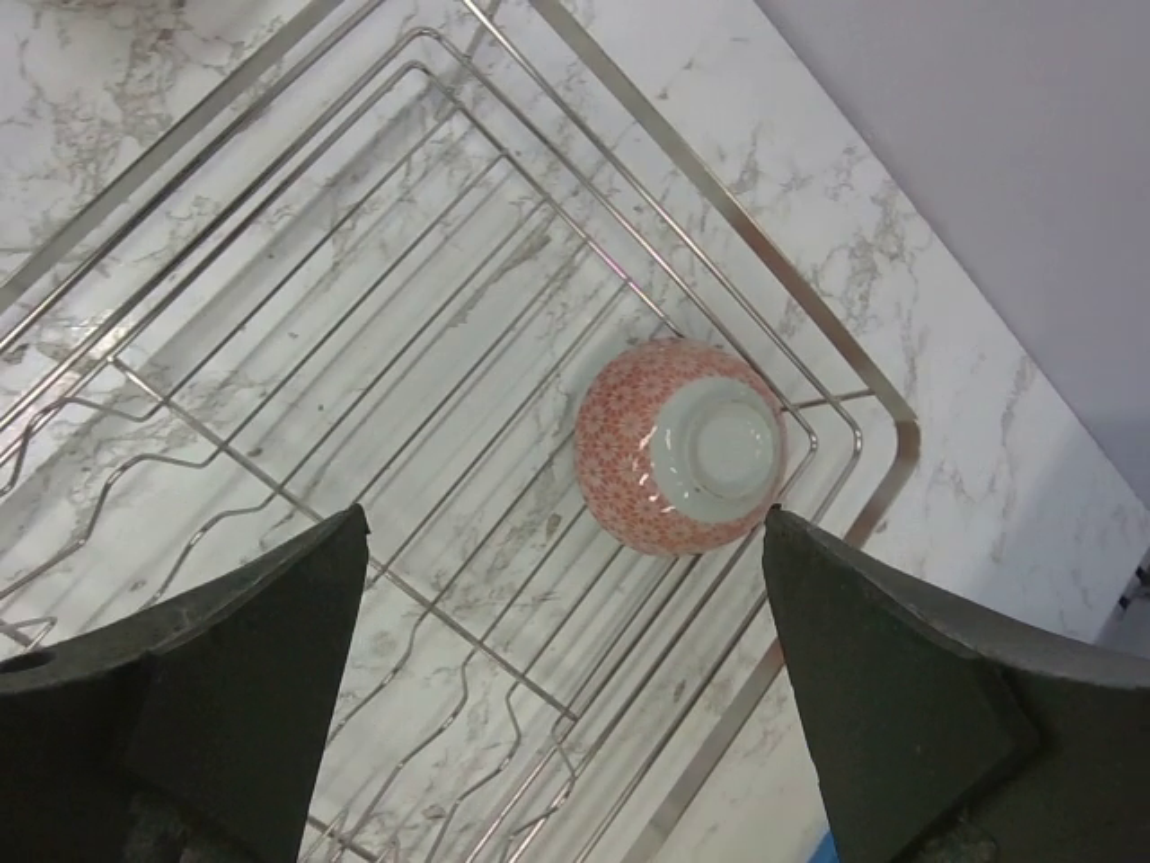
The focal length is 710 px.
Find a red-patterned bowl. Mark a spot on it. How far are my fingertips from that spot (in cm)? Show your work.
Where the fingertips would meet: pixel (562, 531), depth ≈ 14.9 cm
Red-patterned bowl: pixel (680, 432), depth ≈ 32.0 cm
Ahead = object depth - fingertip depth = 32.0 - 14.9 = 17.1 cm
Right of the fingertips ≈ 5.1 cm
Down from the fingertips ≈ -2.1 cm
Total distance = sqrt(ahead^2 + right^2 + down^2) = sqrt(17.1^2 + 5.1^2 + (-2.1)^2) = 18.0 cm
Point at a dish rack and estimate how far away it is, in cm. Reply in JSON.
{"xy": [362, 283], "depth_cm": 34.9}
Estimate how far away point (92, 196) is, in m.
0.310
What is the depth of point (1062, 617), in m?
0.520
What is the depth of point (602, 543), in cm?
39.5
